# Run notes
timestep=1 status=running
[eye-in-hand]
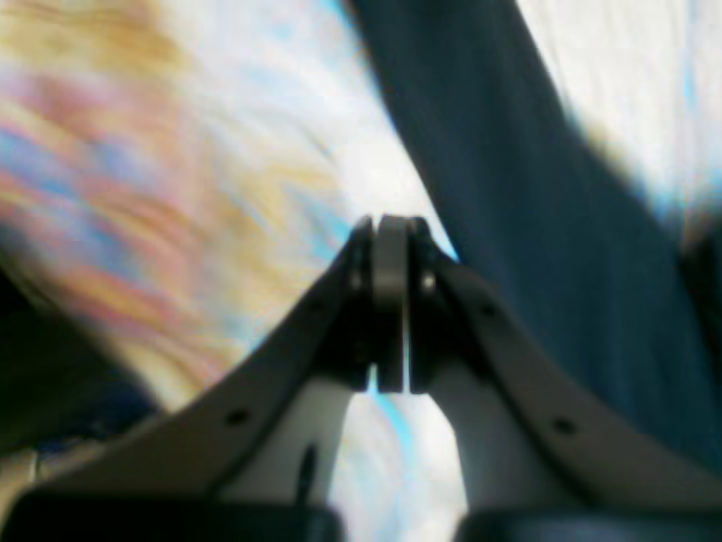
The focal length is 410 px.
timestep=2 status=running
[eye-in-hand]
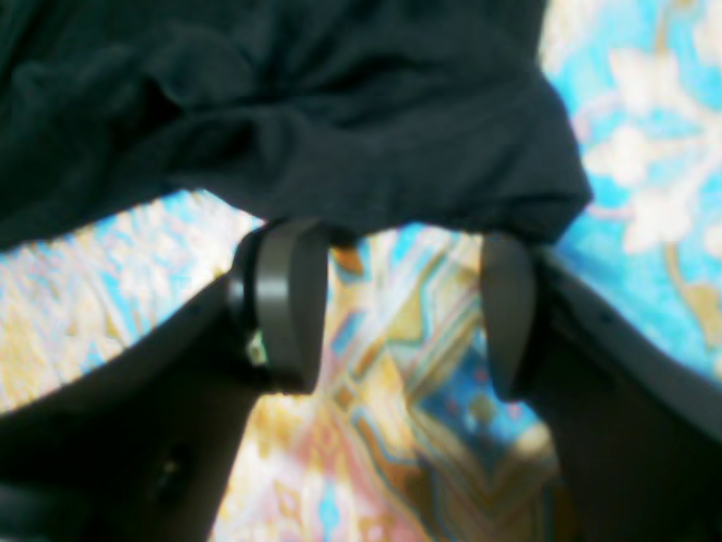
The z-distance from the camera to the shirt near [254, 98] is 145mm.
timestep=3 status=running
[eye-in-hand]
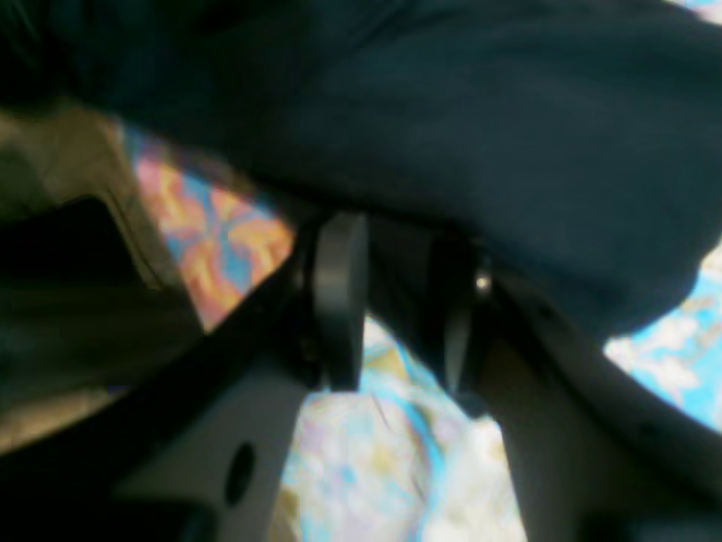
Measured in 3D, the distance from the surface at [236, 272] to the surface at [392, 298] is 70mm.
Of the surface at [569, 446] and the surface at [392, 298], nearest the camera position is the surface at [569, 446].
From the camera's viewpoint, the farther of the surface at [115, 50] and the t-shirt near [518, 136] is the surface at [115, 50].
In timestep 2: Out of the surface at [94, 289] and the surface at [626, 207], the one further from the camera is the surface at [94, 289].
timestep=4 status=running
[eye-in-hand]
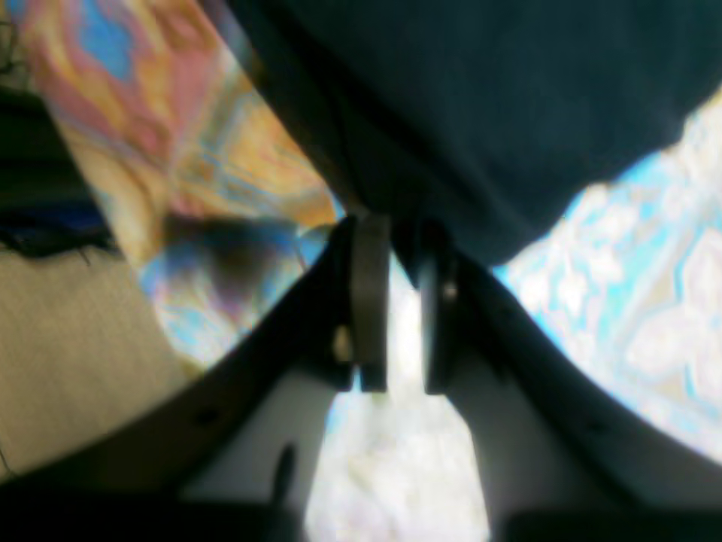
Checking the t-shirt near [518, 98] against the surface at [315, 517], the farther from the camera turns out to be the surface at [315, 517].
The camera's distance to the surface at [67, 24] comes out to 123mm.
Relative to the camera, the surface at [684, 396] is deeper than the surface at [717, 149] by 28mm.
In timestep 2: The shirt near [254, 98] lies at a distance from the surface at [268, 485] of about 146mm.
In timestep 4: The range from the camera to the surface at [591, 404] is 58mm.
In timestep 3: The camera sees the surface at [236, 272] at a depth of 179mm.
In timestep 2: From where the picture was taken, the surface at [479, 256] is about 104mm away.
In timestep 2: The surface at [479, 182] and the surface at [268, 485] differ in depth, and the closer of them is the surface at [479, 182].
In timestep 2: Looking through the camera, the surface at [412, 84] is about 113mm away.
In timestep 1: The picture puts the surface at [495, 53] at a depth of 169mm.
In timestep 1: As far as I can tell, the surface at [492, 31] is 168mm from the camera.
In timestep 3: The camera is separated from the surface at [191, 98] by 165mm.
